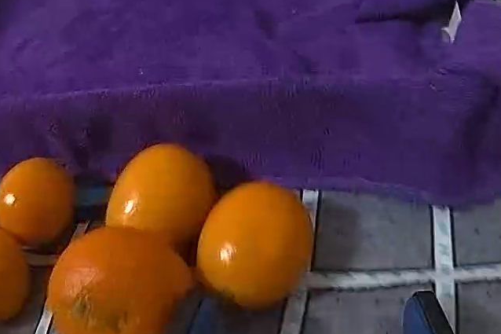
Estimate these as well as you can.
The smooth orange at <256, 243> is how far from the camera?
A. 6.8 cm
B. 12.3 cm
B

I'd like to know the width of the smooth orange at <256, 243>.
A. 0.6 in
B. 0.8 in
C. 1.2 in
C

